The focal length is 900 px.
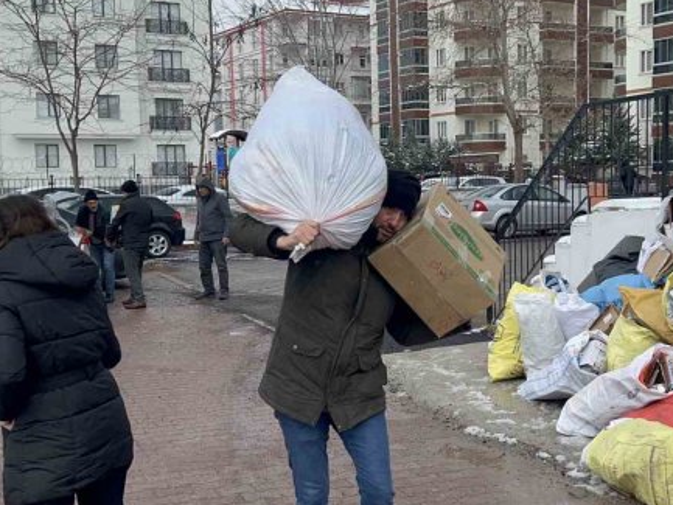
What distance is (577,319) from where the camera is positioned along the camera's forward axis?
21.2 ft

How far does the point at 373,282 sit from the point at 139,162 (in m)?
47.0

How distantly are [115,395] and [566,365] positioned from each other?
3.64m

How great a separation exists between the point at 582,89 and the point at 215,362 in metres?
29.9

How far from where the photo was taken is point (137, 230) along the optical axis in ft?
40.4

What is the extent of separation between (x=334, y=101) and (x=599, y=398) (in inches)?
112

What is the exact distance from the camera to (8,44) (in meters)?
42.1

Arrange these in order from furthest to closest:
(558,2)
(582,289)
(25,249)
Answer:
(558,2)
(582,289)
(25,249)

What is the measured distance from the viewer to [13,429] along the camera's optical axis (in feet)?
10.3

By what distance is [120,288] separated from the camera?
1485 centimetres

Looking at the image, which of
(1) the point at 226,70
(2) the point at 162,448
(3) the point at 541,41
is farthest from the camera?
(1) the point at 226,70

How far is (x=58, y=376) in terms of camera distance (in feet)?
10.3

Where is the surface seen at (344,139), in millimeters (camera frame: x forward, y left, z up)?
(3299, -29, 413)

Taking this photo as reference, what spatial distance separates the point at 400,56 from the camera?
57242 mm

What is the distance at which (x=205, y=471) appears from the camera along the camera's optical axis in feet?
18.0

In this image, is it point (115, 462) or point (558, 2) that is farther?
point (558, 2)

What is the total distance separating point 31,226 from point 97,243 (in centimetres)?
986

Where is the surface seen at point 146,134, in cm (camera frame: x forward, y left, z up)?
(4879, 1010, 629)

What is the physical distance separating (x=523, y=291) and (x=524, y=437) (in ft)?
5.22

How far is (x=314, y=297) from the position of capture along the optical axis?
343 centimetres

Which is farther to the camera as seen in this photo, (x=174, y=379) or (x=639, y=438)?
(x=174, y=379)

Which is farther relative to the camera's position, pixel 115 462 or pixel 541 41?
pixel 541 41

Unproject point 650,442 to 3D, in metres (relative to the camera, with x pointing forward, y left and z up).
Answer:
(4.39, -1.55, -0.94)
